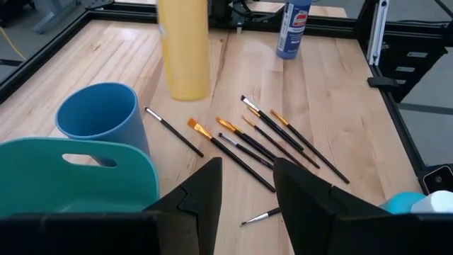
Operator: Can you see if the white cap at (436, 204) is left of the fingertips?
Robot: No
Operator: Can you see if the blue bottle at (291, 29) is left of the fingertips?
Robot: No
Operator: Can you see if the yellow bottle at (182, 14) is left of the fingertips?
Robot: Yes
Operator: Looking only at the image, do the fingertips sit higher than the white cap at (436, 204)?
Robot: Yes
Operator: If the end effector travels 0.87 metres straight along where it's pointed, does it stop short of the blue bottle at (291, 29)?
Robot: No
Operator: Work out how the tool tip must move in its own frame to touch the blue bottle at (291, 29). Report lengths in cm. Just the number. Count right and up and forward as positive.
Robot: (12, 9, 42)
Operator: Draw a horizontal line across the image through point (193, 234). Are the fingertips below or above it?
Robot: Above
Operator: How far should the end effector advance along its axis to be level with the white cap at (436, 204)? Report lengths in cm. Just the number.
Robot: 3
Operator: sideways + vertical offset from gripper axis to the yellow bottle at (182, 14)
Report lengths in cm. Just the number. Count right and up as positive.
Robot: (-5, 8)
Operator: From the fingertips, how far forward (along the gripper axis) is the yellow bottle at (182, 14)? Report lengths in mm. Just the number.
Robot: 137
